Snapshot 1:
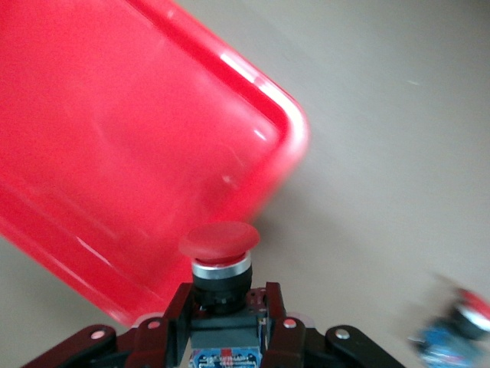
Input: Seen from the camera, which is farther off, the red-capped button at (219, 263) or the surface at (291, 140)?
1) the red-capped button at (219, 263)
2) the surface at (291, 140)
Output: 2)
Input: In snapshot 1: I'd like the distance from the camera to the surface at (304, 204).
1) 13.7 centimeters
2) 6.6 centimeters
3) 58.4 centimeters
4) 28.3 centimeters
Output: 4)
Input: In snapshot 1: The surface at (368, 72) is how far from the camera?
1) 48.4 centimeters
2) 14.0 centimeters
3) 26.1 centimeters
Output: 3)
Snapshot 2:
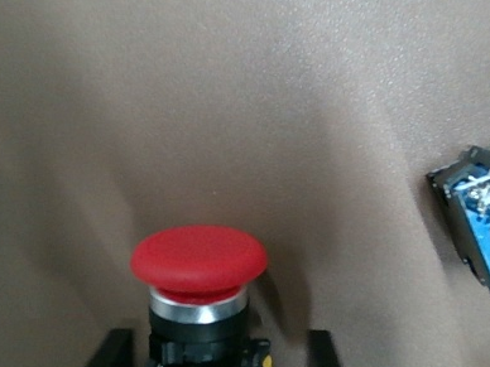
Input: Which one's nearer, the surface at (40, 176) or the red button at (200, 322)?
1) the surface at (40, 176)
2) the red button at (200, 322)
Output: 2)
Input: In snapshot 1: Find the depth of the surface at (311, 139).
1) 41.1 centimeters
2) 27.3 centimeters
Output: 2)
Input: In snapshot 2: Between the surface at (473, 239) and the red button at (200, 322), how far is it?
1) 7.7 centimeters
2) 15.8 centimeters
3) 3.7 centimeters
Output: 1)
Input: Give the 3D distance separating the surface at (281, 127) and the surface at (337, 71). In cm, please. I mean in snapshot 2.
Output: 2.4 centimeters
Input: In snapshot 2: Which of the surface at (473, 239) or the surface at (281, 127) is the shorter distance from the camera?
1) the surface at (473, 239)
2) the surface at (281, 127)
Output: 1)
